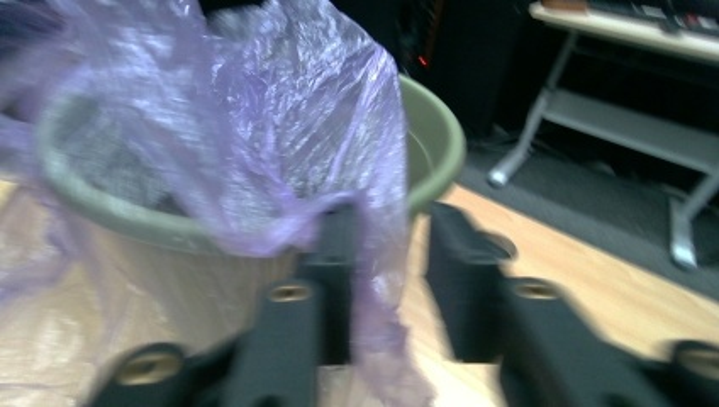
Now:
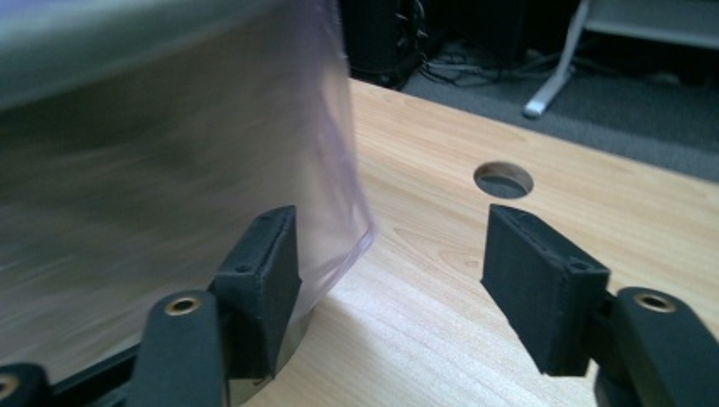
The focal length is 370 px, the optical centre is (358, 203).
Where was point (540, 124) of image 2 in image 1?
[501, 194]
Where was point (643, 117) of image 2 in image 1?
[585, 199]
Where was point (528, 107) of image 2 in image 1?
[493, 177]
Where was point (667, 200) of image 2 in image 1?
[606, 275]
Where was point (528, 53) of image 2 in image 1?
[495, 129]
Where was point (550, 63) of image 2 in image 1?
[513, 141]
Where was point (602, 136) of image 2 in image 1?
[552, 210]
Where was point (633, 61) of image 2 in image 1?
[579, 150]
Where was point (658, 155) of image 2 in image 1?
[596, 233]
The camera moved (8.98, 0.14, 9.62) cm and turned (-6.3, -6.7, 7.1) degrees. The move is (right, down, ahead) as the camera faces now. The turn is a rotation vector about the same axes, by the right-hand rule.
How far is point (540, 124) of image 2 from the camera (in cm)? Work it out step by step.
Match in image 1: (501, 194)
Lens distortion: small
With the camera's turn undone = (501, 194) rotated by (6.3, 6.7, -7.1) degrees = (550, 130)
Shift in x = 550 - 540 = 10 px
Pixels from centre = 550 - 358 = 192 px
Depth = (focal length * move right - pixels from centre * move ahead) / shift = (370 * 8.98 - 192 * 9.62) / 10 = (3322.6 - 1847.04) / 10 = 1475.56 / 10 = 147.6 cm
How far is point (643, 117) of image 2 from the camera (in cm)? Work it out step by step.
Match in image 1: (585, 199)
Lens distortion: small
With the camera's turn undone = (585, 199) rotated by (6.3, 6.7, -7.1) degrees = (648, 122)
Shift in x = 648 - 643 = 5 px, too small to triangulate
Depth: about 147.8 cm
